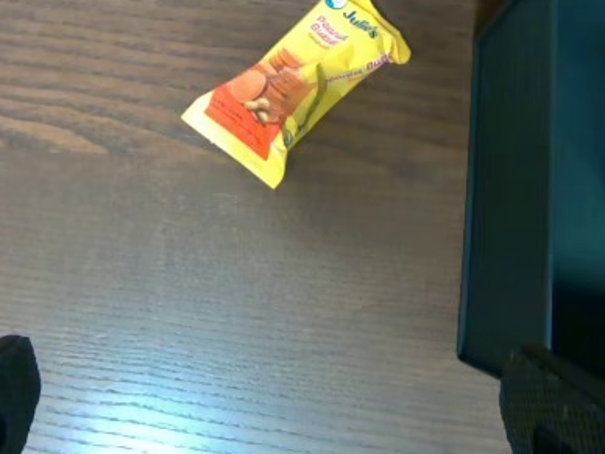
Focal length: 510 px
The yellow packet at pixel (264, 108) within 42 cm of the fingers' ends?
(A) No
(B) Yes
(B)

